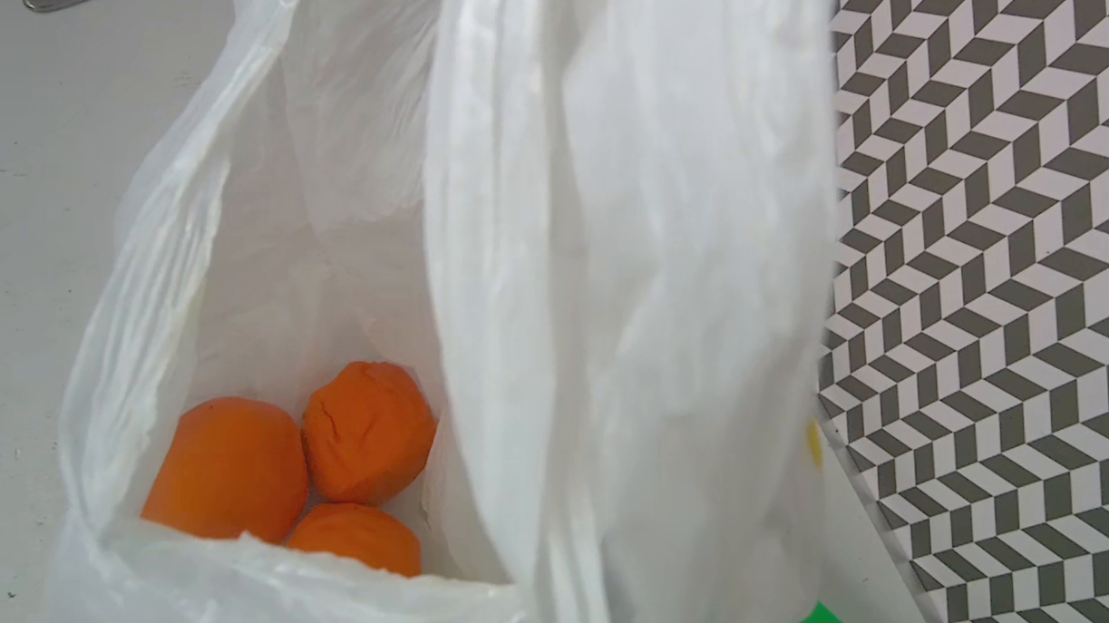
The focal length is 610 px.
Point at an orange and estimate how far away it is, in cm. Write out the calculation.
Location: (366, 420)
Edge pixels: (325, 386), (405, 485)
Span in the image = √((405 - 325)² + (485 - 386)²) = 127 px
True span ≈ 6.6 cm
Distance = focal length · true span / span in the image = 610 · 6.6 / 127 = 31.7 cm
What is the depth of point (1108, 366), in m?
0.378
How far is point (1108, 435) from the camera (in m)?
0.380
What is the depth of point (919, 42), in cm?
45.9
